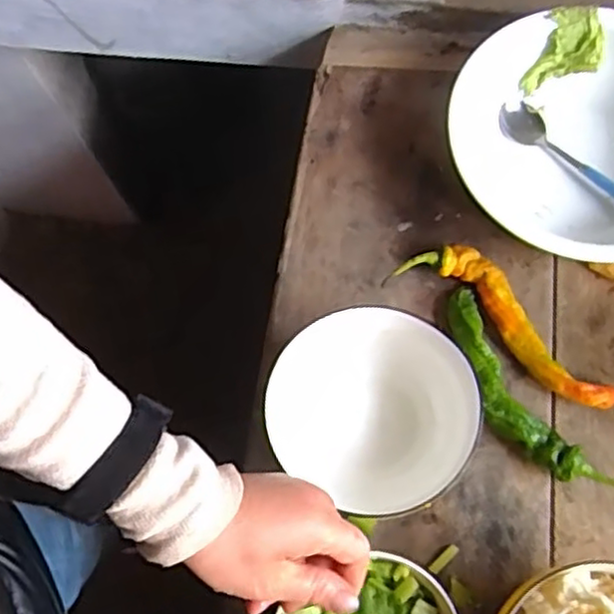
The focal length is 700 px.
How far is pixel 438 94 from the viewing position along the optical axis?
662 millimetres

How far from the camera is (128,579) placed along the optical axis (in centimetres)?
123.1

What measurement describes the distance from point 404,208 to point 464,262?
8.5 centimetres

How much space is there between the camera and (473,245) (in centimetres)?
61.5

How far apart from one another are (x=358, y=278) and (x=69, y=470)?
1.048 feet

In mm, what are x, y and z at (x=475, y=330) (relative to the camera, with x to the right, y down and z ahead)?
(139, 19, 569)

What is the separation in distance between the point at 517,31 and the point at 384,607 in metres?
0.479

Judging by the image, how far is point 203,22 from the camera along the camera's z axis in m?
0.725

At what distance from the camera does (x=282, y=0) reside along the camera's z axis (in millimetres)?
678

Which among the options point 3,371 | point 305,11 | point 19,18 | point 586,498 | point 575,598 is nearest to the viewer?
point 3,371

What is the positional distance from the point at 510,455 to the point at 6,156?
3.151ft

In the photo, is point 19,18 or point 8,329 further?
point 19,18

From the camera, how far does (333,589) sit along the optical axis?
40.9 centimetres

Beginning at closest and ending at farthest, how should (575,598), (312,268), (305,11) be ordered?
(575,598) < (312,268) < (305,11)

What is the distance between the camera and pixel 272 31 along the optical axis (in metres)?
0.721

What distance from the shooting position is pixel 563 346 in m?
0.580

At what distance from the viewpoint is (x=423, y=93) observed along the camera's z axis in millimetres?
667

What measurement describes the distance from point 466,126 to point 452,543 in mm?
345

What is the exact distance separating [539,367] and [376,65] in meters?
0.334

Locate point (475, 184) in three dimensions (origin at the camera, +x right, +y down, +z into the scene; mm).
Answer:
(140, -101, 578)

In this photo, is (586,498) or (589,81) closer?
(586,498)

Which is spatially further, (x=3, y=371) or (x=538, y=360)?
(x=538, y=360)

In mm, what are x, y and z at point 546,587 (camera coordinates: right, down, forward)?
(157, 184, 444)
